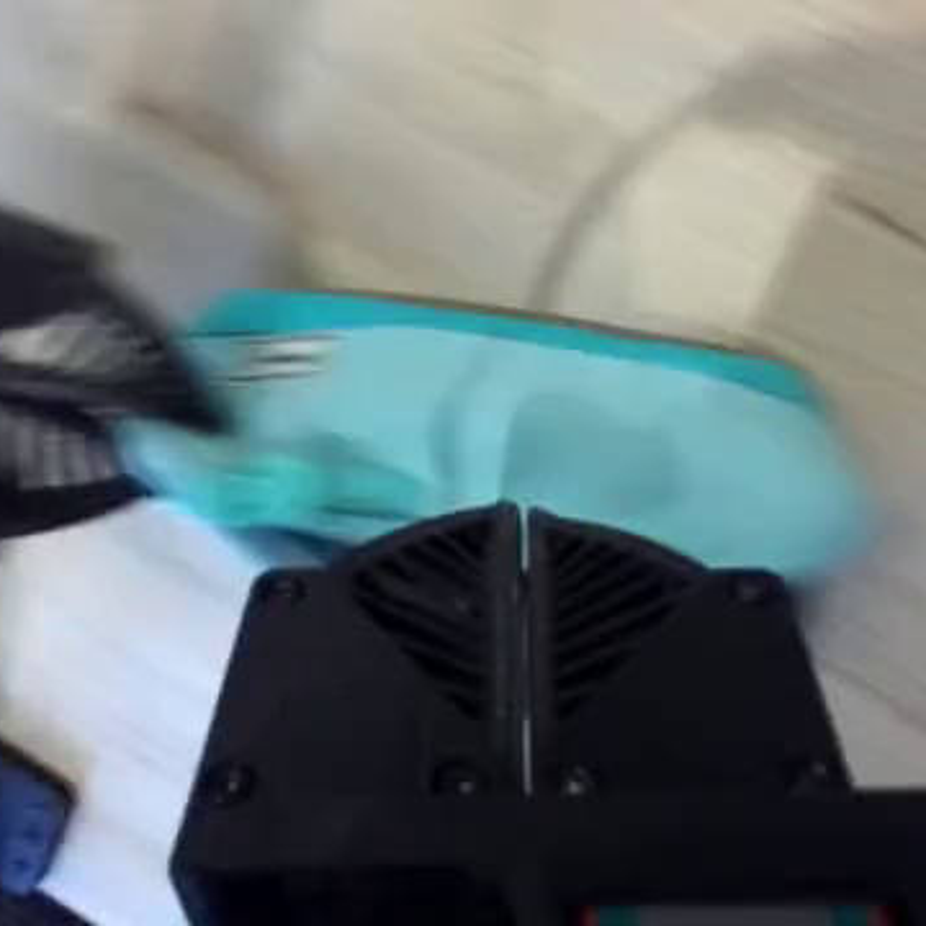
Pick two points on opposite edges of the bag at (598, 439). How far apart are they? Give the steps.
True size ≈ 17.2 cm
Endpoints: (240, 424), (847, 451)
Apparent size = √((847 − 240)² + (451 − 424)²) = 608 px
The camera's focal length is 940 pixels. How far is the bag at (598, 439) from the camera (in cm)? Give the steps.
Depth = focal length × true size / apparent size = 940 × 17.2 / 608 = 26.6 cm
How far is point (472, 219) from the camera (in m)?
0.314
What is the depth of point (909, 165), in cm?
27.6
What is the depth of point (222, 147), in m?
0.330
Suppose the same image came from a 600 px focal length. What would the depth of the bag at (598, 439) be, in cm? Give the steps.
Depth = focal length × true size / apparent size = 600 × 17.2 / 608 = 17.0 cm
